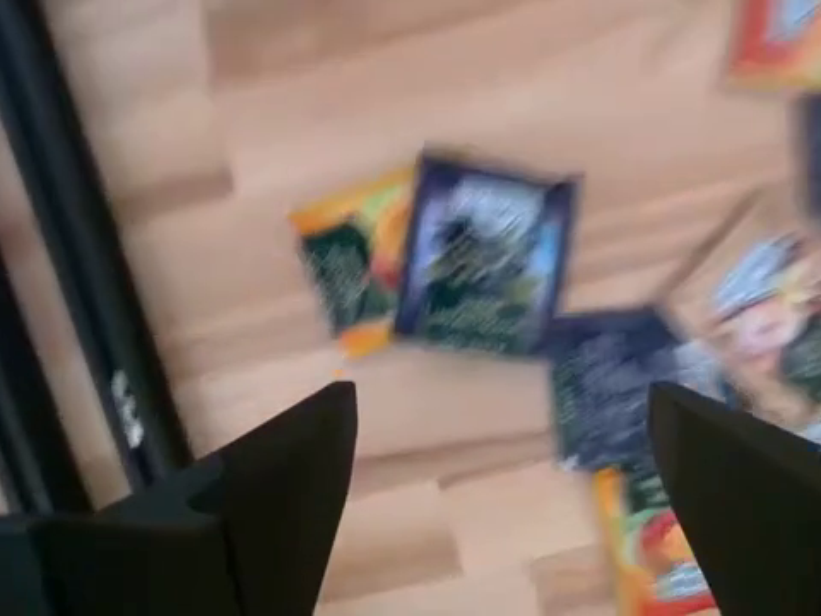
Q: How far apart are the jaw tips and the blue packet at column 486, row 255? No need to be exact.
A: 12cm from the fingertips.
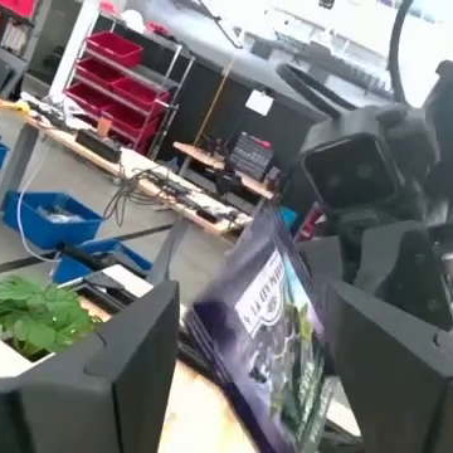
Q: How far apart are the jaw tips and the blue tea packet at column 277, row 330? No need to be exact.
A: 4cm from the fingertips.
